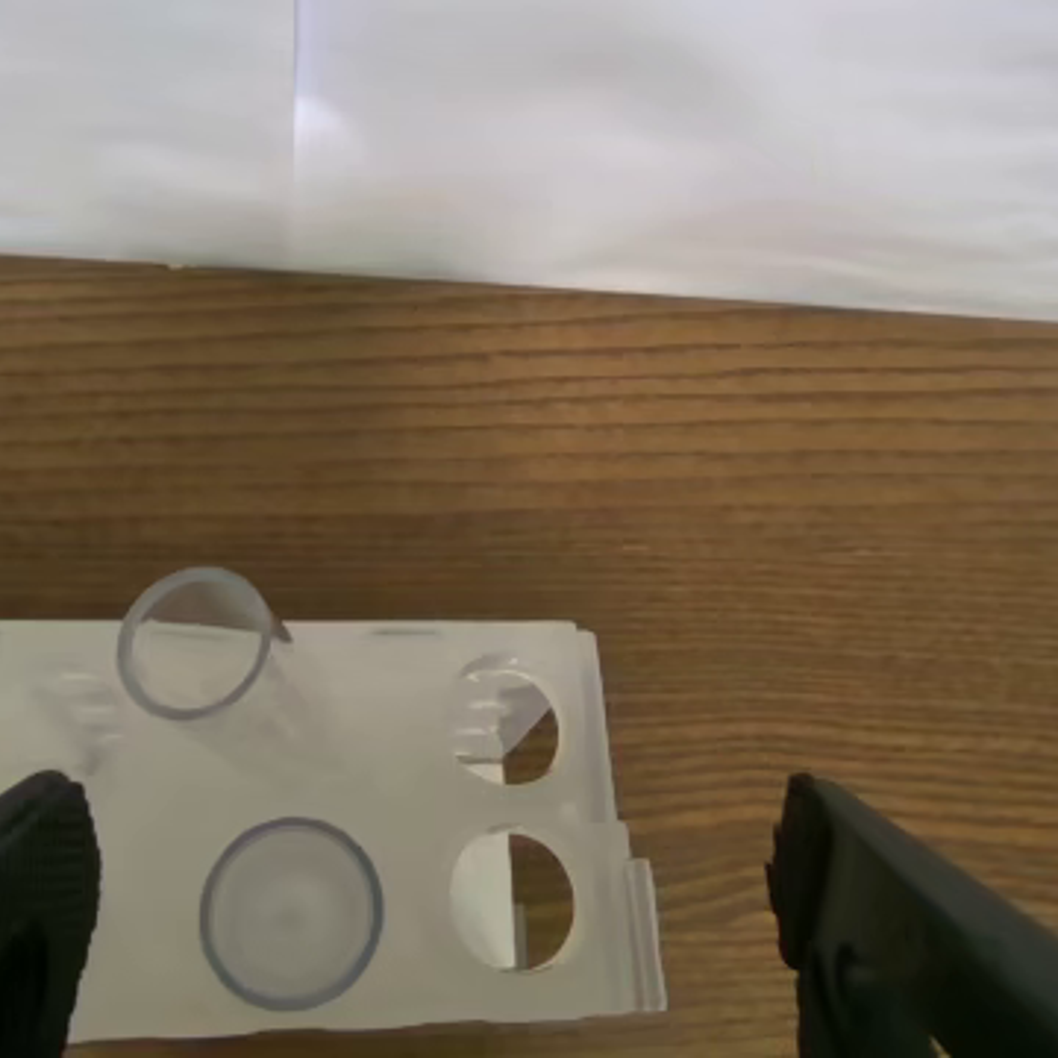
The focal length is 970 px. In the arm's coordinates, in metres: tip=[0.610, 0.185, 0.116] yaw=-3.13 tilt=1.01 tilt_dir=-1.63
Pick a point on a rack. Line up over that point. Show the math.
Rack: at (374, 771)
Spot straight below the gripper: (400, 889)
Offset right in the picture: about -0.004 m
Offset up in the picture: about 0.016 m
Picture right, in the arm's axes = (cos(yaw), sin(yaw)) = (cos(-3.13), sin(-3.13)) = (-1.000, -0.012)
Picture up, in the arm's axes = (-sin(yaw), cos(yaw)) = (0.012, -1.000)
Move = offset right * picture right + offset up * picture up = -0.004 * (-1.000, -0.012) + 0.016 * (0.012, -1.000) = (0.004, -0.016) m
Goal = tip + move = (0.610, 0.185) + (0.004, -0.016) = (0.614, 0.169) m
Distance to move = sqrt(0.004^2 + (-0.016)^2) = 0.016 m
Lined up before the move (within 0.02 m)? 0.016 < 0.02, so yes
